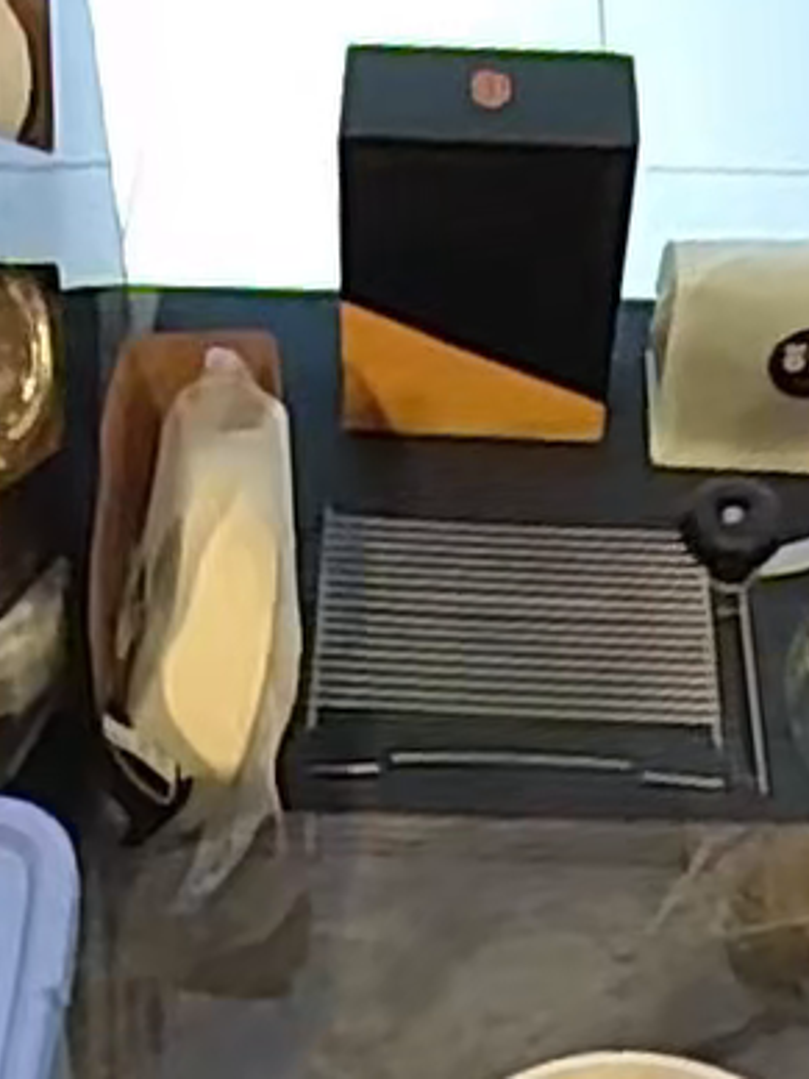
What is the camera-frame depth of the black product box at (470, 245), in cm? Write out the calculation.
Edge pixels: (487, 50), (490, 440)
Actual size across the view ≈ 16.3 cm
Size in the image = √((490 - 487)² + (440 - 50)²) = 390 px
Focal length ≈ 1940 px
Depth = focal length · actual size / size in the image = 1940 · 16.3 / 390 = 81.1 cm
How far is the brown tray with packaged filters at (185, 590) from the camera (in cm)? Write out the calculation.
Edge pixels: (192, 332), (192, 914)
Actual size across the view ≈ 21.1 cm
Size in the image = 914 - 332 = 582 px
Depth = focal length · actual size / size in the image = 1940 · 21.1 / 582 = 70.3 cm
